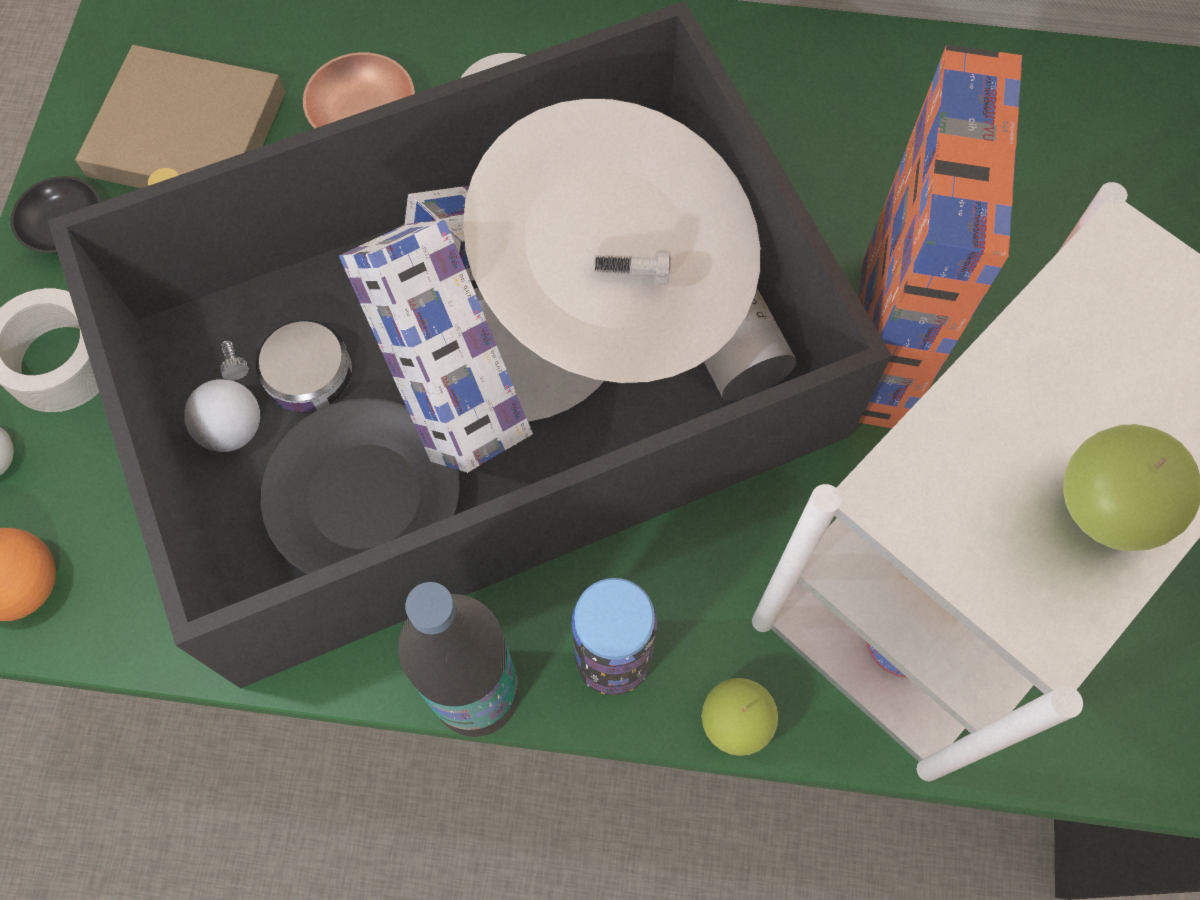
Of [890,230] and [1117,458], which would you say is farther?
[890,230]

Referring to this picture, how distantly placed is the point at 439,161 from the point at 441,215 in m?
0.14

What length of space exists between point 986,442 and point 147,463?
646 millimetres

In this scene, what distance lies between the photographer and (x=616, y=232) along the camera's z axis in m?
1.06

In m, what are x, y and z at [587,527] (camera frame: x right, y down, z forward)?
(-0.011, 0.068, 1.036)

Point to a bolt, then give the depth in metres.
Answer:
[638, 265], 1.029 metres

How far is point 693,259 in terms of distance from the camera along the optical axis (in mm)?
1068

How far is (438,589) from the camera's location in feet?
2.48

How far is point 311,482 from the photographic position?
1.10 m

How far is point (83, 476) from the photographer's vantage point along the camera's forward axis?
1.11 meters

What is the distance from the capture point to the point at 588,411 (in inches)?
44.45

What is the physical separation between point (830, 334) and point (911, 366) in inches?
3.01

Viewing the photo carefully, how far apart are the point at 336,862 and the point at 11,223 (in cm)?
102.8

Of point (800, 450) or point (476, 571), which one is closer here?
point (476, 571)

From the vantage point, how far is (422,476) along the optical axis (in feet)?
3.60

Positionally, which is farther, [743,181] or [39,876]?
[39,876]

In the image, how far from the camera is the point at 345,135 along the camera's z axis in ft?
3.46

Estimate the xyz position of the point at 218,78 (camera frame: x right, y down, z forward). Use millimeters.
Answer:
(-399, -389, 1243)

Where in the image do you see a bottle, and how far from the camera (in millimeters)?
(458, 660), 818 millimeters
